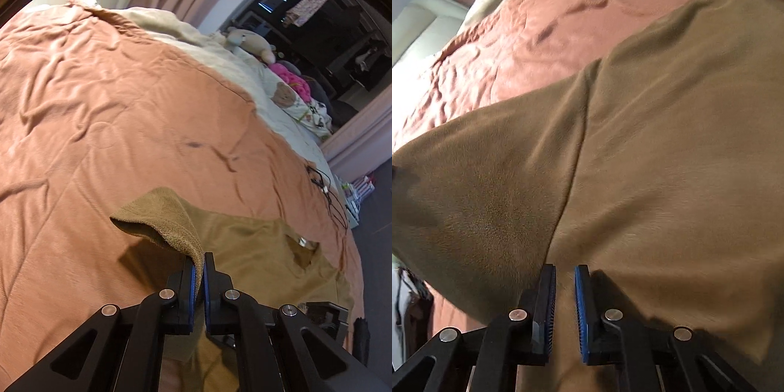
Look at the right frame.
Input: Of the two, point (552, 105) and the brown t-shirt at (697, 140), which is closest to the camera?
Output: The brown t-shirt at (697, 140) is in front.
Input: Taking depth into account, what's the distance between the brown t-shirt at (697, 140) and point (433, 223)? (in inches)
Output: I get 6 in.
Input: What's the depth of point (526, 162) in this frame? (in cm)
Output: Roughly 15 cm.
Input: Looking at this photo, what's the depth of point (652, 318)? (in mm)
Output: Somewhere near 89 mm.
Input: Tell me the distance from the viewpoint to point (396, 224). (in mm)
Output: Roughly 105 mm.
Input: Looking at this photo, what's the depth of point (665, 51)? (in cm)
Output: It's about 13 cm away.
